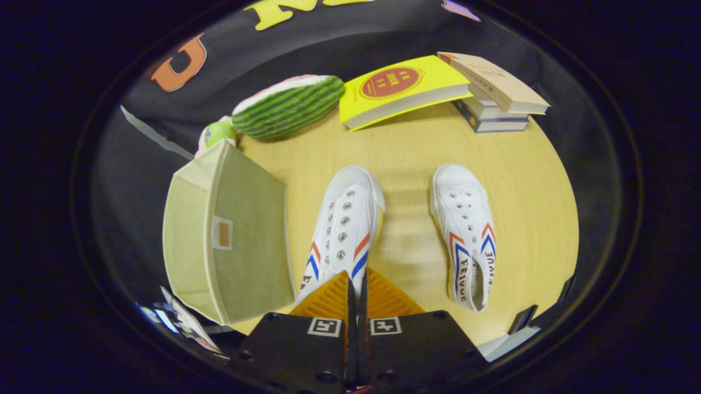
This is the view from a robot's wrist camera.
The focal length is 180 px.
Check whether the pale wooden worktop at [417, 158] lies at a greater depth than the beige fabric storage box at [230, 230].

yes

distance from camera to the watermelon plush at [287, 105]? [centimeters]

28.8cm

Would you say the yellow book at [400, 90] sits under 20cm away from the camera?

no

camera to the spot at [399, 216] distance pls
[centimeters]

25.8cm

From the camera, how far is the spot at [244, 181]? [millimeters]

207mm

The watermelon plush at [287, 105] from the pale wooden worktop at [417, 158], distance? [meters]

0.280m

